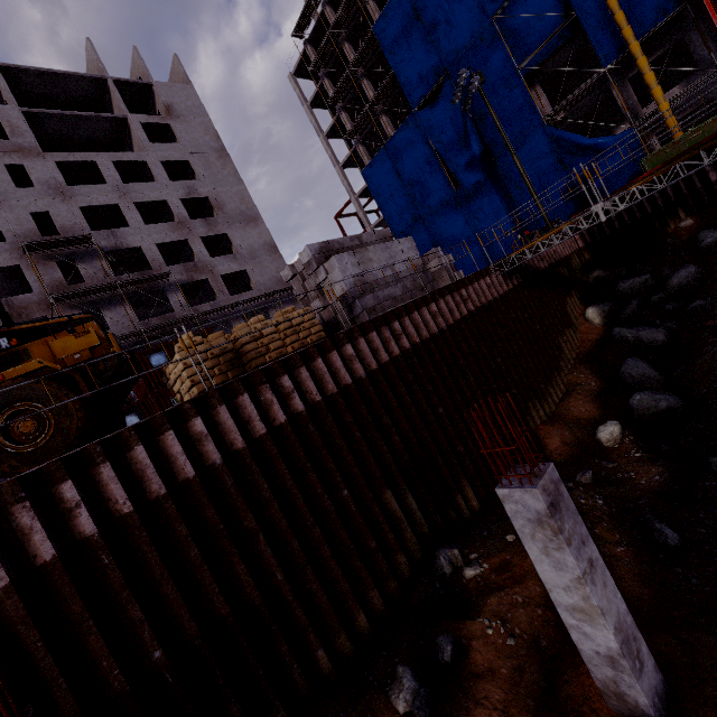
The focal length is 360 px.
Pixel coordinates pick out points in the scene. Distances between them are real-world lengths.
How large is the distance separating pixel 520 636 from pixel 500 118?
32393 millimetres

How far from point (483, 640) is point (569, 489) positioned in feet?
15.4

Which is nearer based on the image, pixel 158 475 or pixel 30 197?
pixel 158 475

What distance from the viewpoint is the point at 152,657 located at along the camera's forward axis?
17.4ft

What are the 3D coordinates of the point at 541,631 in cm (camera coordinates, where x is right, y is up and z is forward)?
(312, -465, 611)

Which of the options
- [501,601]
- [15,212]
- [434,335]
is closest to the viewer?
[501,601]

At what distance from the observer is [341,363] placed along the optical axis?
8.84m

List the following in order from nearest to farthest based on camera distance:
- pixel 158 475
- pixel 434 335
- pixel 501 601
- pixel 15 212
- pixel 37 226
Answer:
1. pixel 158 475
2. pixel 501 601
3. pixel 434 335
4. pixel 15 212
5. pixel 37 226

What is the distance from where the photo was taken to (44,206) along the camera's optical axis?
2691 centimetres

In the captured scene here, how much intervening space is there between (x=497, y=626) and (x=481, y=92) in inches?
1064

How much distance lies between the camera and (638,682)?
4523 mm

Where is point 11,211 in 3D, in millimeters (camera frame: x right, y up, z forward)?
(-24814, 10543, 25656)

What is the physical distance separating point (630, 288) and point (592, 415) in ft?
27.9

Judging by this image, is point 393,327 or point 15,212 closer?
point 393,327

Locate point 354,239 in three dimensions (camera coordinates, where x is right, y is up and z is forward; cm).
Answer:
(-14, 411, 1236)

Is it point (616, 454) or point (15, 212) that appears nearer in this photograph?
point (616, 454)

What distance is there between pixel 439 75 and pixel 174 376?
3318 centimetres

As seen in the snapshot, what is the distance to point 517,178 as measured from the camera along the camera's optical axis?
28094 millimetres

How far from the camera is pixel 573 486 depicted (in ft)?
30.3

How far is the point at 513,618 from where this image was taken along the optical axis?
6340 millimetres

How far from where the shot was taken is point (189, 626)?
18.5 ft

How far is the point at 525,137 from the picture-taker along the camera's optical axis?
87.6 ft

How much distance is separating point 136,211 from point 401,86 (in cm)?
2553
